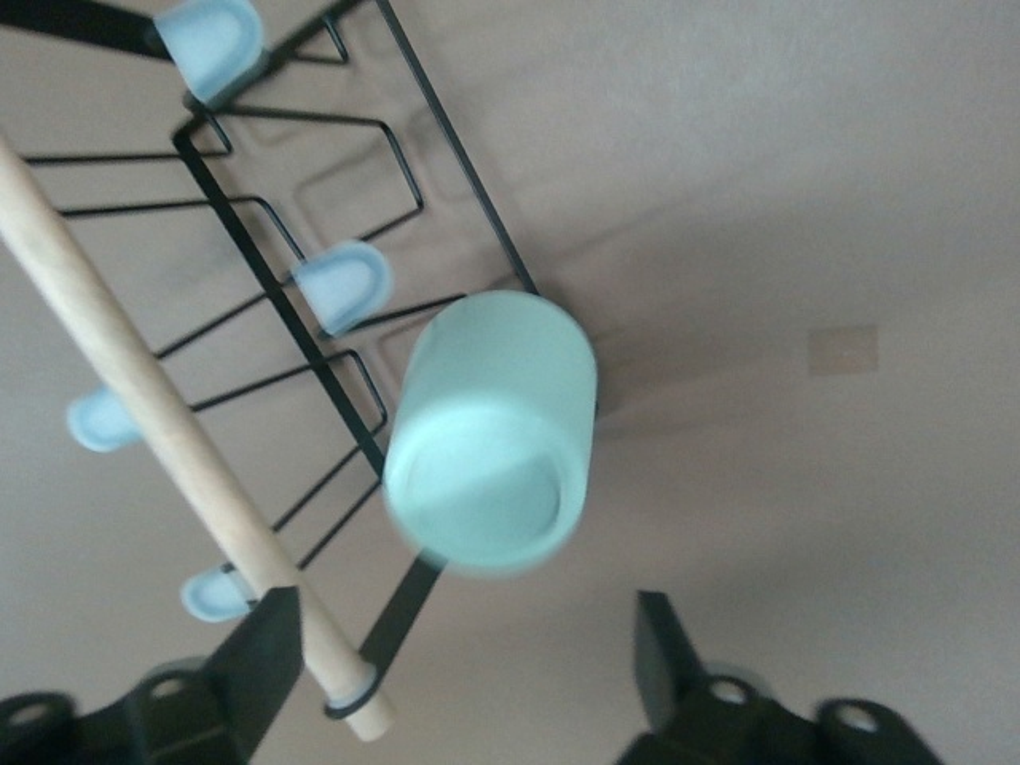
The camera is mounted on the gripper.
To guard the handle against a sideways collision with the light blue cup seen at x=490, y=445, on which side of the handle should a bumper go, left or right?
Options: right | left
right
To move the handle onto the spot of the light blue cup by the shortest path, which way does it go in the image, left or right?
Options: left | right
right
